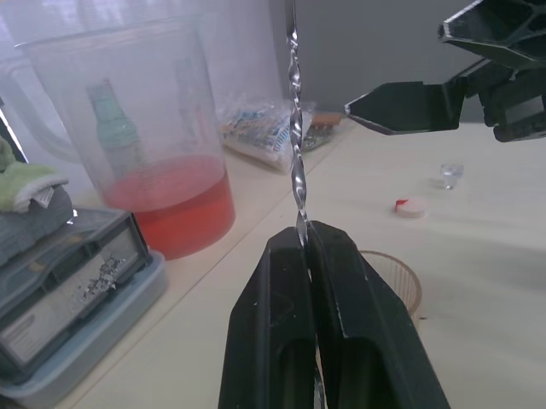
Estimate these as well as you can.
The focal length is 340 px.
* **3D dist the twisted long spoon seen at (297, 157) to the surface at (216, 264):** 12.5 in
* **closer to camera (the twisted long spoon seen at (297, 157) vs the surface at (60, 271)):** The twisted long spoon seen at (297, 157)
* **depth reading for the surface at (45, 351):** 10.7 in
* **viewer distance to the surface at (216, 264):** 15.8 in
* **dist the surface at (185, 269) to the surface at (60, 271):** 5.6 in
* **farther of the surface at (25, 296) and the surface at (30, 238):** The surface at (30, 238)
